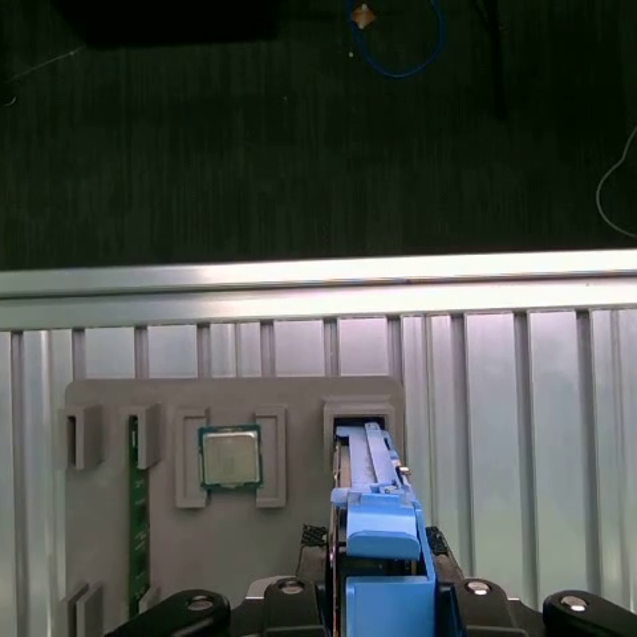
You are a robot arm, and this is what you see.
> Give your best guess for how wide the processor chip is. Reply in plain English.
Width-wise, the processor chip comes in at 3.6 cm.
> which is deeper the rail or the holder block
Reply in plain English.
Of the two, the rail and the holder block, the farther is the holder block.
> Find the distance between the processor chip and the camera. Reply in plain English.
The depth of the processor chip is 30.7 cm.
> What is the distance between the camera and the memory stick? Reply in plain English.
The camera depth at the memory stick is 30.0 cm.
